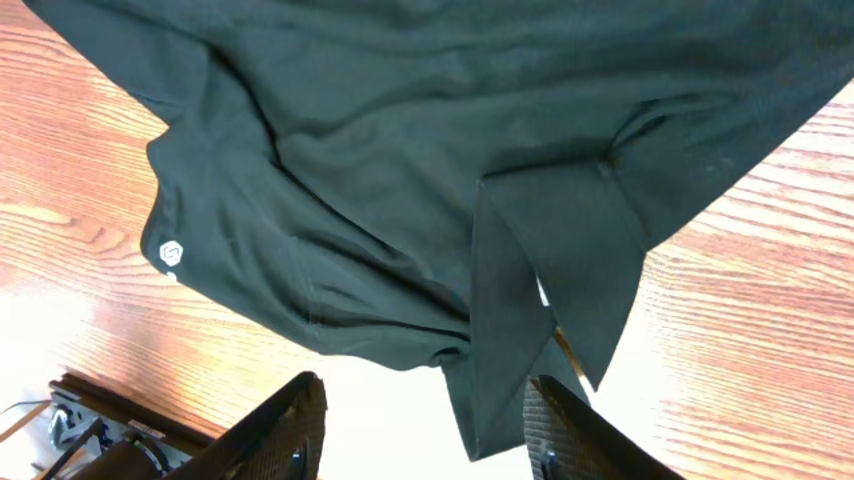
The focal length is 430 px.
To get my fingers lined up with the garment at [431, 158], which way and how far do I move sideways, in cm?
right: 0.4 cm

Does the TCP fall short of the garment after 40 cm along its heading?
[a] No
[b] Yes
a

